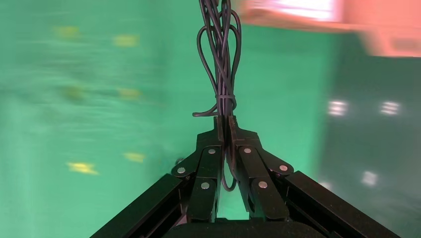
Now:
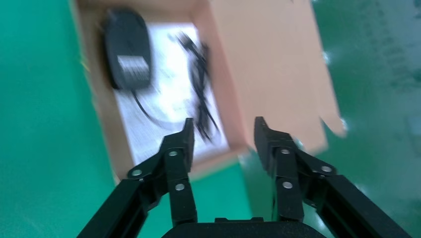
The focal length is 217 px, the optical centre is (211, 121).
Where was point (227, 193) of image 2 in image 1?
[303, 88]
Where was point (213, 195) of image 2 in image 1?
[292, 83]
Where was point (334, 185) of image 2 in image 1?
on the gripper
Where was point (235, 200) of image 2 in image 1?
[307, 97]
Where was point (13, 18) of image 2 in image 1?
out of view
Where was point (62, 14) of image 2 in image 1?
out of view
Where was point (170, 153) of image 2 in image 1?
on the gripper
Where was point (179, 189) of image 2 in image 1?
on the gripper
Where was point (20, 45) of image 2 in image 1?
out of view
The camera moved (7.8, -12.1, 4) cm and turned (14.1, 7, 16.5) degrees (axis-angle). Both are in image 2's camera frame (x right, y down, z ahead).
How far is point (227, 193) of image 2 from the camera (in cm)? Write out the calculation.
Match in image 1: (303, 88)
Lens distortion: small
Without the rotation = (303, 88) rotated by (-14.1, -7, -16.5) degrees = (267, 122)
Parallax in y = 122 - 193 = -71 px
Pixels from centre = 122 - 121 = 1 px
Depth = (focal length · move down - pixels from centre · move ahead) / parallax = (217 · (-12.1) - 1 · 4) / (-71) = (-2625.7 - 4) / (-71) = -2629.7 / (-71) = 37.0 cm
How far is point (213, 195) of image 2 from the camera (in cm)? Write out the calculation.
Match in image 1: (292, 83)
Lens distortion: small
Without the rotation = (292, 83) rotated by (-14.1, -7, -16.5) degrees = (256, 120)
Parallax in y = 120 - 195 = -75 px
Pixels from centre = 120 - 121 = -1 px
Depth = (focal length · move down - pixels from centre · move ahead) / parallax = (217 · (-12.1) - (-1) · 4) / (-75) = (-2625.7 - (-4)) / (-75) = -2621.7 / (-75) = 35.0 cm
